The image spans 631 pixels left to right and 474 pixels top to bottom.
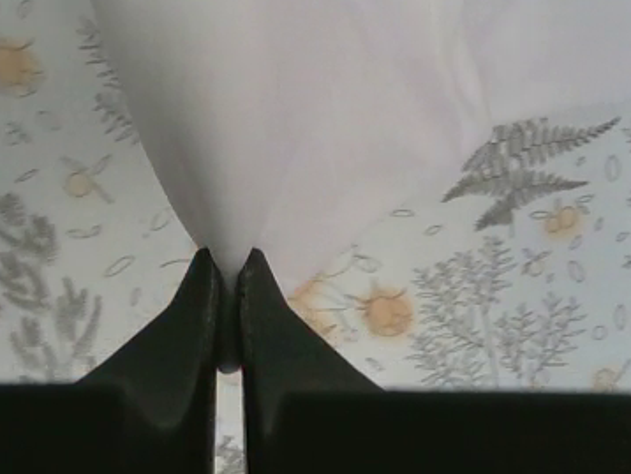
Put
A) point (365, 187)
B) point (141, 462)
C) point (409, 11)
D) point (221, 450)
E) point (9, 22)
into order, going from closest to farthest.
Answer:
point (141, 462)
point (221, 450)
point (9, 22)
point (409, 11)
point (365, 187)

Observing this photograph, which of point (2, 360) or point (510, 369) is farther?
point (510, 369)

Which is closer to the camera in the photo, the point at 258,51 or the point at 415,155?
the point at 258,51

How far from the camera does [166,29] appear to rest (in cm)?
22.6

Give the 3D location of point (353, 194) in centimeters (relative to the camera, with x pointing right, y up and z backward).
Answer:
(1.4, 1.6, -26.5)

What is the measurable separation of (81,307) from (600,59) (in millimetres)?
223

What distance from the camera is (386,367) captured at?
0.297 m

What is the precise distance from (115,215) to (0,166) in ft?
0.147

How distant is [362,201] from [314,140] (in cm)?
3.3

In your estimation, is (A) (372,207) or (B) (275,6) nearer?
(B) (275,6)

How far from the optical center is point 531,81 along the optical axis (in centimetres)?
27.3

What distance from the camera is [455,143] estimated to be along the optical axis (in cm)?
27.1

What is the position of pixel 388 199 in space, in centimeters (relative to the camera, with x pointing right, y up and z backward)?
(2.8, 1.5, -27.4)

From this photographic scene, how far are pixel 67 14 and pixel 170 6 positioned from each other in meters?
0.037

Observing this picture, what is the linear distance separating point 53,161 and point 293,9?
0.102 metres

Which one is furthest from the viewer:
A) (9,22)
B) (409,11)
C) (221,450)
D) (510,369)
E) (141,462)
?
(510,369)

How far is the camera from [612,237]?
303 mm

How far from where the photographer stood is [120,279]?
0.853 feet

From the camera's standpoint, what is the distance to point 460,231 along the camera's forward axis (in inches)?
11.28

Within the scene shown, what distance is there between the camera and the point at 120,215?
0.253 meters

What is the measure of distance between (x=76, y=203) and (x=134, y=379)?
18.2cm

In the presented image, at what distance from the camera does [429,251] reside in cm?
28.6

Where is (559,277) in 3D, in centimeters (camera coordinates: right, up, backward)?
(10.1, -1.6, -30.3)
